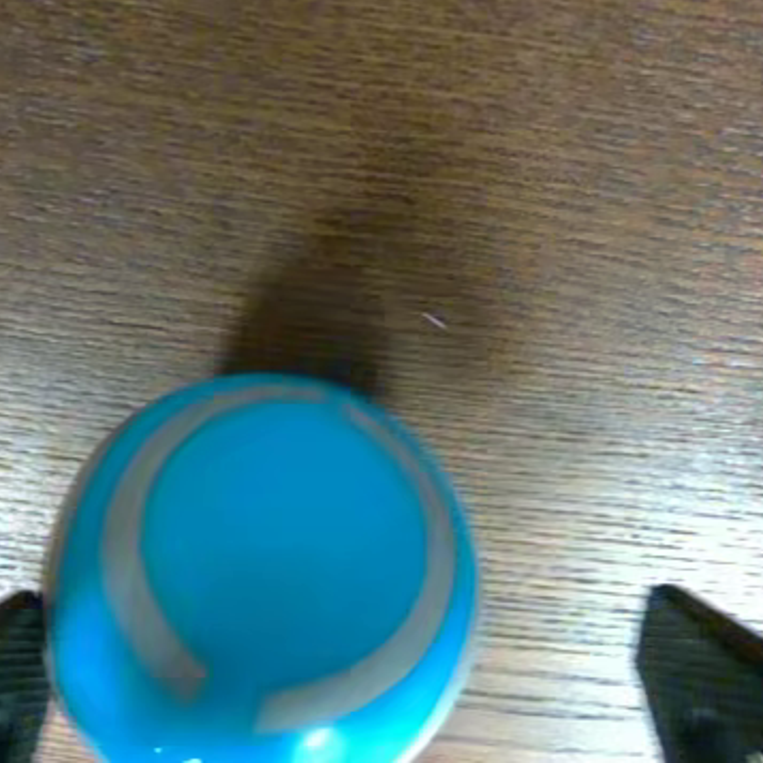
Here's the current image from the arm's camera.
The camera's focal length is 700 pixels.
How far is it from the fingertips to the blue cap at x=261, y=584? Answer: 23 mm
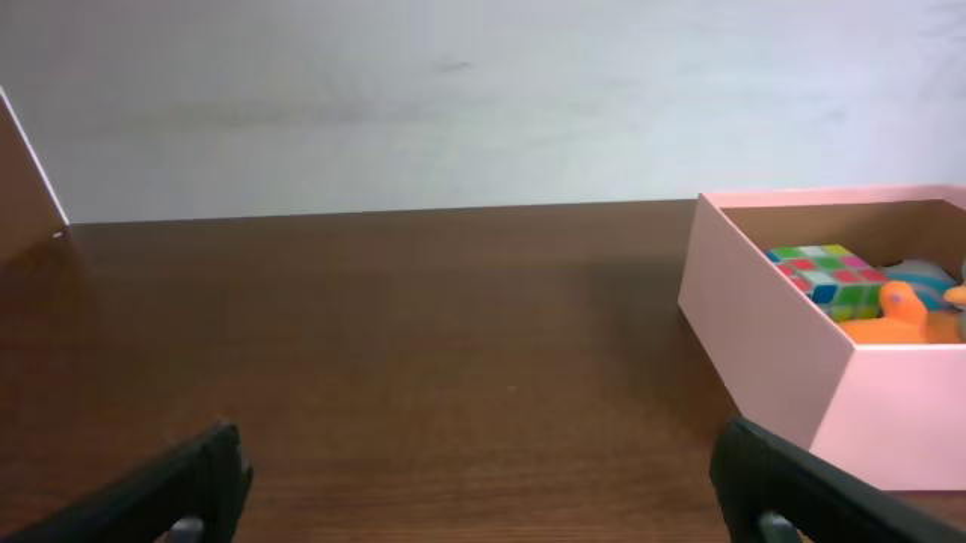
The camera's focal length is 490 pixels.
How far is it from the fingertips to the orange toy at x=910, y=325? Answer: 311 mm
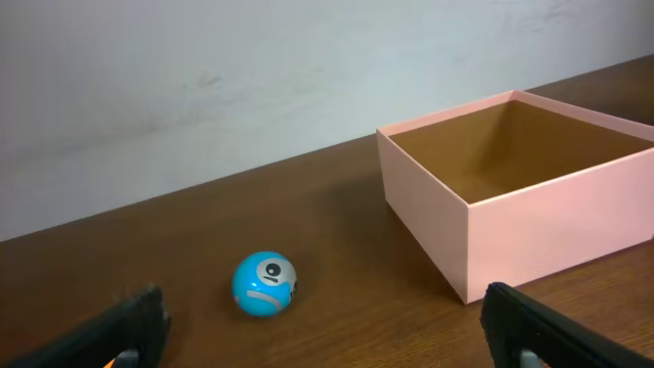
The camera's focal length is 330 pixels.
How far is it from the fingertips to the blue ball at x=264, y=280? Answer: 204 mm
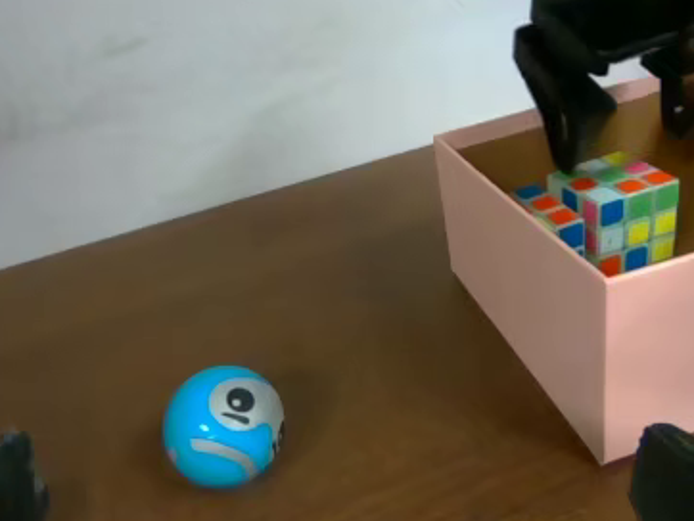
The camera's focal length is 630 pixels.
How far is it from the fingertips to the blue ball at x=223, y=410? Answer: 205 mm
